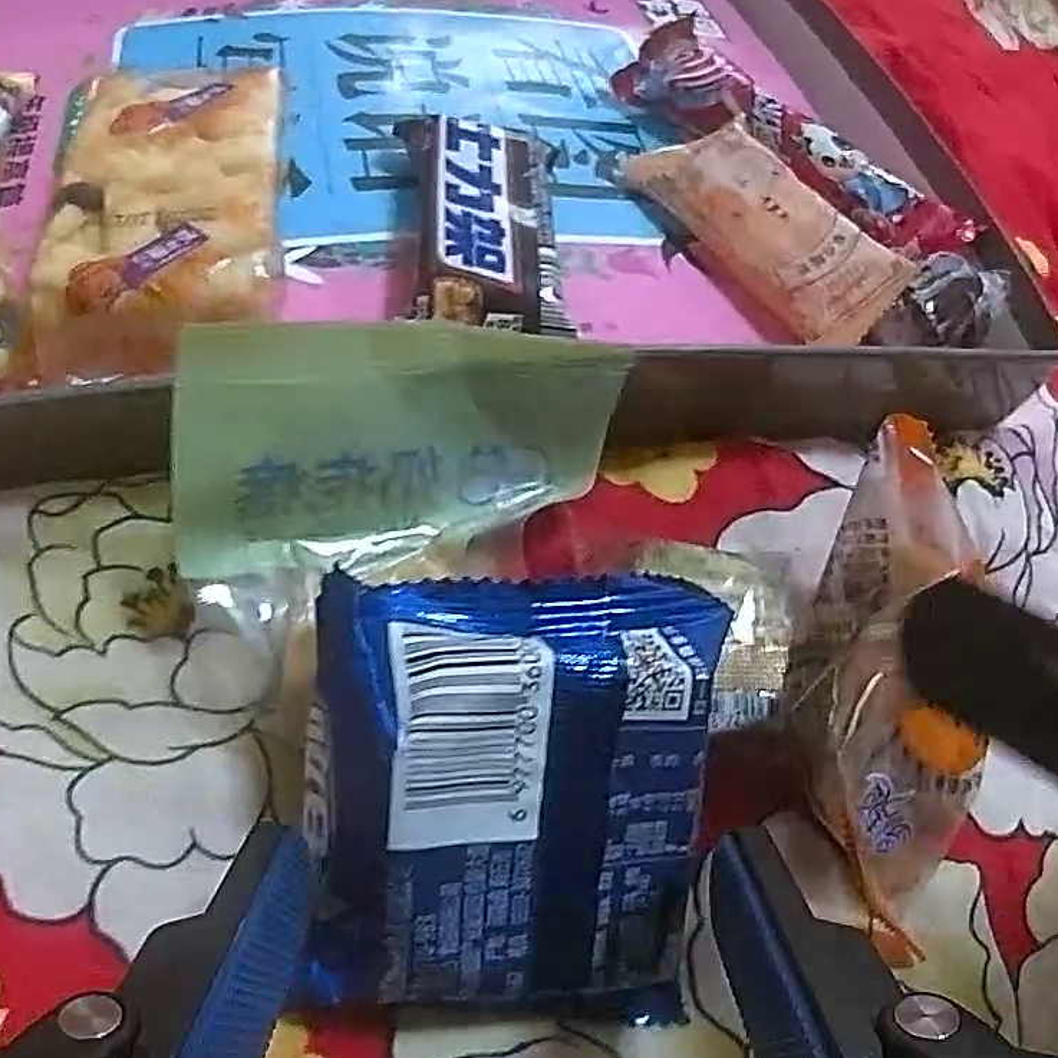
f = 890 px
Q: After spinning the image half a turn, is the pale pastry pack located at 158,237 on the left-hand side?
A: no
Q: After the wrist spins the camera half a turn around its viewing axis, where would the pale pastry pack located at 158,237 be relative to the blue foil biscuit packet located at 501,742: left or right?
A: right
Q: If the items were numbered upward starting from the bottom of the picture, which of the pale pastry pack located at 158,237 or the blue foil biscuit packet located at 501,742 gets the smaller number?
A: the blue foil biscuit packet
